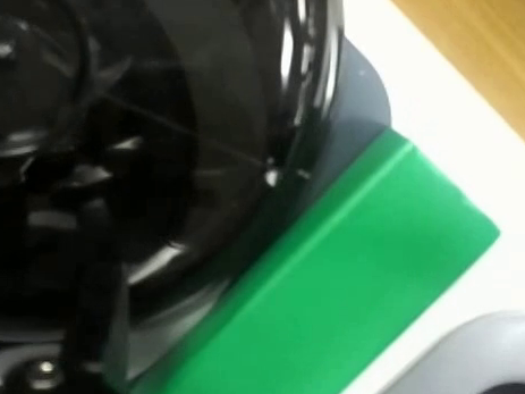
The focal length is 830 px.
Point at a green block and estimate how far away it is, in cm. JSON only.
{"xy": [391, 235], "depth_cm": 16.0}
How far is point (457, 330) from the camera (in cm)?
18.2
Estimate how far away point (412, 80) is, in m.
0.166
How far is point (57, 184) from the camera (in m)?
0.158
